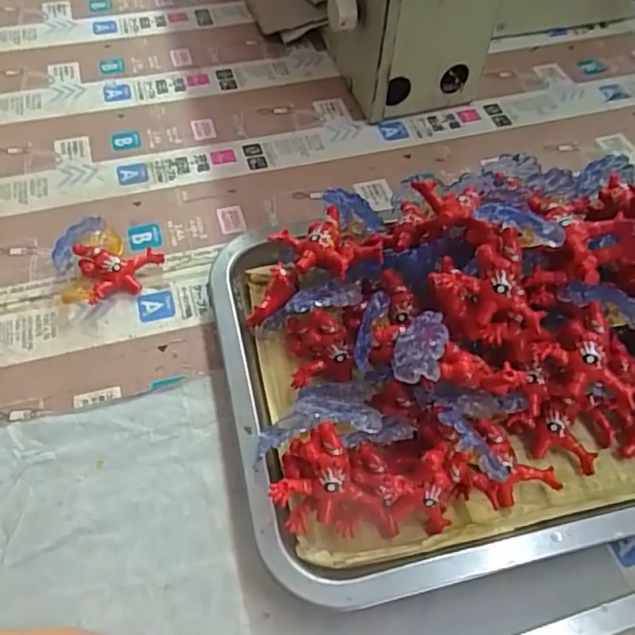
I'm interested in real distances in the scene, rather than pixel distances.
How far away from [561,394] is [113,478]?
21.6cm

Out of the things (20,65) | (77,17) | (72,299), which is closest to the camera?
(72,299)

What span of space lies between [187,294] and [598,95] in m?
0.371

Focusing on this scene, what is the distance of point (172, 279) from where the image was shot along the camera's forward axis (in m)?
0.364

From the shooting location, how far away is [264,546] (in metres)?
0.255

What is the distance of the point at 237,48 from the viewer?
1.698 feet

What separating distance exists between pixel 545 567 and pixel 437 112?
13.14 inches

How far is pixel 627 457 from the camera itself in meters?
0.301

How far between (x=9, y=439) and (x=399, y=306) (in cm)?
20.4

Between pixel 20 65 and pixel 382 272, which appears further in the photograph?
pixel 20 65

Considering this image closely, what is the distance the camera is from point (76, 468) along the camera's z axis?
29.2cm

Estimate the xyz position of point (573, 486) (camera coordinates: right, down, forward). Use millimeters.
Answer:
(123, 82, 293)

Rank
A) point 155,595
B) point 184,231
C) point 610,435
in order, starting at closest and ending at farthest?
point 155,595 → point 610,435 → point 184,231

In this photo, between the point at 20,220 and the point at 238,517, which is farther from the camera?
the point at 20,220

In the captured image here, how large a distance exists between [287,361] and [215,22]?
37.5 centimetres

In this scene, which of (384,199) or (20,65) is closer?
(384,199)

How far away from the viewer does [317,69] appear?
50.4cm

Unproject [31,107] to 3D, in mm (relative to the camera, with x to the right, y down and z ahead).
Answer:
(-216, -158, 459)

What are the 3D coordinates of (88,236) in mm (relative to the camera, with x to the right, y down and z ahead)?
(-134, -47, 357)

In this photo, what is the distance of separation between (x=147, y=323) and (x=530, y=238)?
20.8 cm

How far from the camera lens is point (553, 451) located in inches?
11.96

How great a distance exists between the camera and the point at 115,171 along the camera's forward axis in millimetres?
418

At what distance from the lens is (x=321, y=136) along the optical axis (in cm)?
45.0
